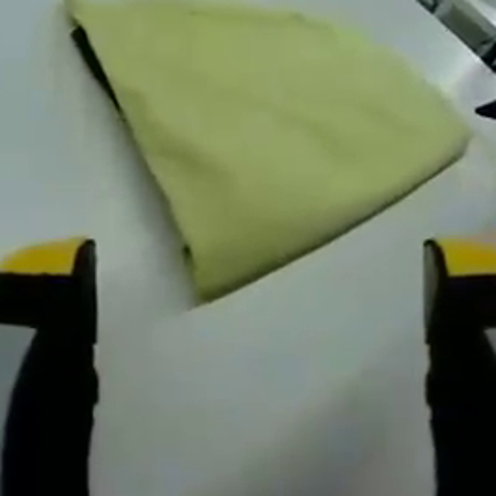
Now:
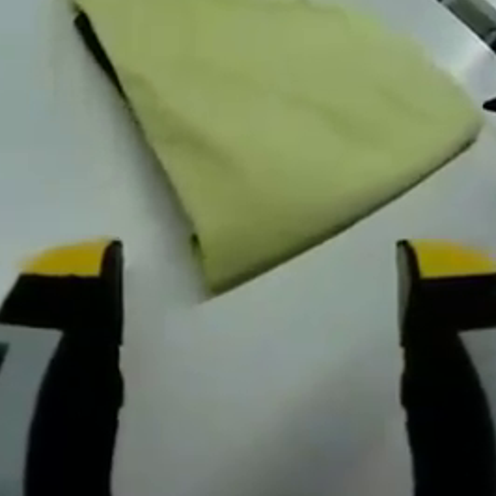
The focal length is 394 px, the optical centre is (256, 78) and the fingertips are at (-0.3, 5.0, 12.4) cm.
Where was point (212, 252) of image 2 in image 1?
[203, 263]
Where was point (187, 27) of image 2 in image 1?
[181, 41]
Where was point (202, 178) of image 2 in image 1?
[194, 190]
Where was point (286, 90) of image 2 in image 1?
[277, 105]
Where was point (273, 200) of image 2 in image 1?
[262, 213]
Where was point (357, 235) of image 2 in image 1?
[340, 248]
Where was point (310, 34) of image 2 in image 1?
[302, 49]
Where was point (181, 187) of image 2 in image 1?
[174, 199]
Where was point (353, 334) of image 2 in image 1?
[337, 343]
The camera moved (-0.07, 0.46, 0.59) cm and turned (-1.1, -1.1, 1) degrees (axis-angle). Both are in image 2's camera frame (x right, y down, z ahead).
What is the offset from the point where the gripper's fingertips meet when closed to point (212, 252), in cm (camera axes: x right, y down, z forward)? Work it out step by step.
In image 1: (203, 263)
Lens distortion: too large to triangulate
Depth by eye ≈ 14.8 cm
Right of the camera ≈ -1.8 cm
Down from the camera ≈ 7.0 cm
Offset = (right, down, depth) - fingertips = (-1.8, 7.0, 14.8) - (-0.3, 5.0, 12.4) = (-1.5, 2.0, 2.4) cm
Would the fingertips close on that exact spot? no
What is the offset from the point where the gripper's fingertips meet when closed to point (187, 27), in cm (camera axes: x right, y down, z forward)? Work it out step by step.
In image 1: (181, 41)
Lens distortion: small
With the camera's turn undone = (181, 41) rotated by (1.1, 1.1, -1) degrees = (188, 35)
Shift in y = 35 - 27 = 8 px, too small to triangulate
Depth by eye ≈ 26.6 cm
Right of the camera ≈ -4.7 cm
Down from the camera ≈ -3.6 cm
Offset = (right, down, depth) - fingertips = (-4.7, -3.6, 26.6) - (-0.3, 5.0, 12.4) = (-4.4, -8.6, 14.2) cm
Would the fingertips close on that exact spot? no
